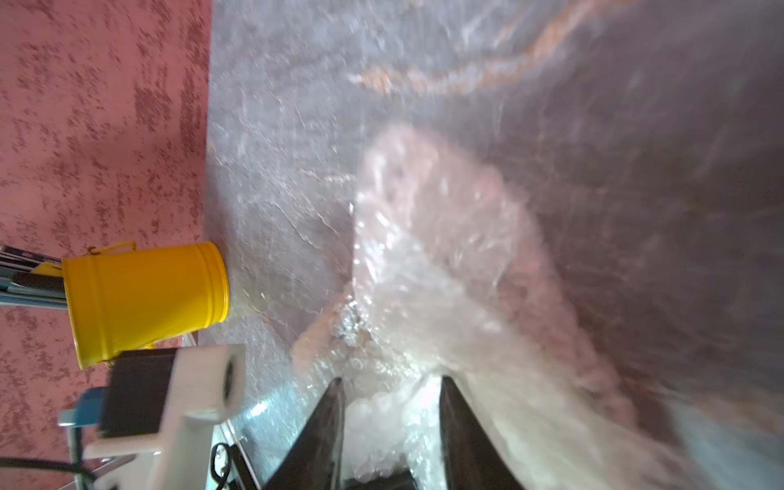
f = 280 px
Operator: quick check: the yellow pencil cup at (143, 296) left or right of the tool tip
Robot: left
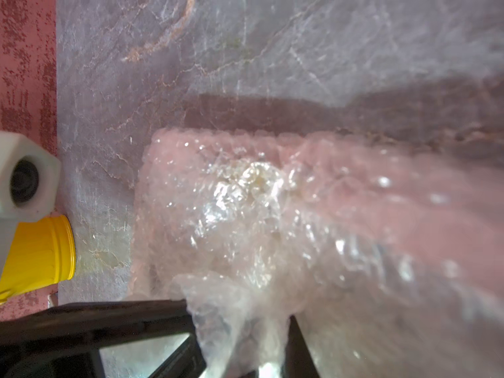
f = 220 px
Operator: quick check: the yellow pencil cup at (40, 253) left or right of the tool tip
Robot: left
